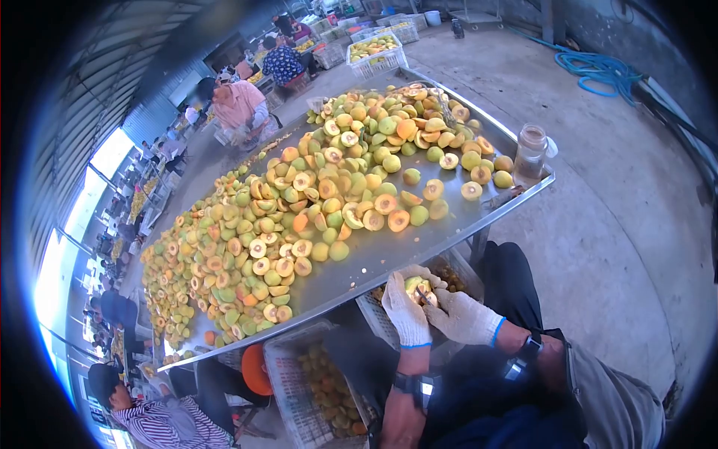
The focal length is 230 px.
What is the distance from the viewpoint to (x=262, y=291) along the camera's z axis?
26.08 inches

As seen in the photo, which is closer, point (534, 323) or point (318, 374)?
point (534, 323)

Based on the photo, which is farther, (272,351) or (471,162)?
(272,351)

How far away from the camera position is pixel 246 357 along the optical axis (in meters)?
0.877

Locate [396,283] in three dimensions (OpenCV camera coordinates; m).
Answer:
(0.026, 0.084, 0.367)

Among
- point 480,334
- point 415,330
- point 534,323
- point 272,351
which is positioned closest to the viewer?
point 480,334

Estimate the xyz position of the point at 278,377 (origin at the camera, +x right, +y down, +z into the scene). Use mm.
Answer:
(-422, 604, 744)

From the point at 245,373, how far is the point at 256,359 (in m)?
0.103

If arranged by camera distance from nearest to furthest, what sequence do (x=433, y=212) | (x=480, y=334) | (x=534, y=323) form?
(x=480, y=334)
(x=534, y=323)
(x=433, y=212)

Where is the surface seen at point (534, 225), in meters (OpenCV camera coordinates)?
(0.760, -0.031, 0.955)

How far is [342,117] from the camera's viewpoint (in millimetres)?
778

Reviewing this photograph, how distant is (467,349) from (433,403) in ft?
0.718

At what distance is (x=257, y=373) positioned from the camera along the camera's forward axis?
833 mm

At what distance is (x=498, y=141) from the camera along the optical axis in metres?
0.685

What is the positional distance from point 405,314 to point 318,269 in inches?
17.69

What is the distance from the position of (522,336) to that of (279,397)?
0.882 metres

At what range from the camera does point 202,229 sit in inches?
26.48

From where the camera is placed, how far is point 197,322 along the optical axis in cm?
83.9

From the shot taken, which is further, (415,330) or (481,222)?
(481,222)

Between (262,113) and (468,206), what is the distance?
4.817ft

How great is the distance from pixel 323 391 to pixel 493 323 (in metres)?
0.902

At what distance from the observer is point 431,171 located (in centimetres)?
74.6

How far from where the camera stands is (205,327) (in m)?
0.801
